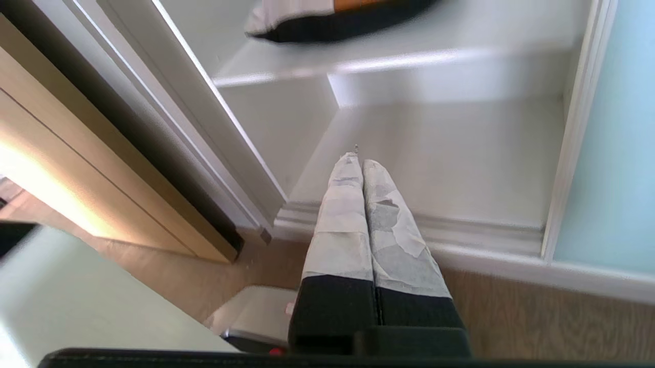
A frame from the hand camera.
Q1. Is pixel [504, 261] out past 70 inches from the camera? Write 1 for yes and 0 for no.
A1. 0

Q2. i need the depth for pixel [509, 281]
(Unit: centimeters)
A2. approx. 75.1 centimeters

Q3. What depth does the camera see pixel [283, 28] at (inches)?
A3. approx. 25.9 inches

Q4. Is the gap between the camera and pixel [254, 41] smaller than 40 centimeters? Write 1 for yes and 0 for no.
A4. 0

